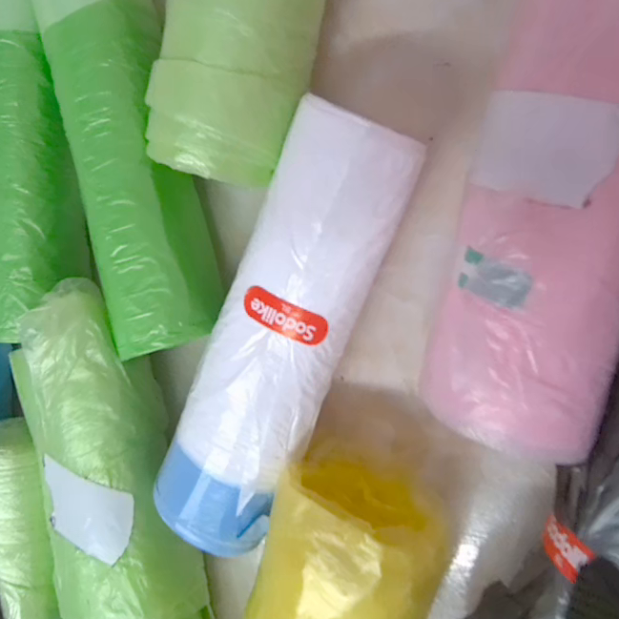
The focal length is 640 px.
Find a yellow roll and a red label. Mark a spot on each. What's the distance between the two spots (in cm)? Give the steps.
Yellow roll: pixel (353, 560), depth ≈ 18.8 cm
Red label: pixel (277, 314), depth ≈ 20.1 cm
Difference in the image plane ≈ 6.9 cm
Depth difference = 20.1 - 18.8 = 1.3 cm
Total distance = √(difference in the image plane² + depth difference²) = √(6.9² + 1.3²) = 7.0 cm
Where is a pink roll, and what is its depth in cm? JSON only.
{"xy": [601, 63], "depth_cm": 14.9}
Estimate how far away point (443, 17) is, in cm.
21.5
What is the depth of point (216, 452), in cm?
21.2
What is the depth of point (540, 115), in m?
0.156
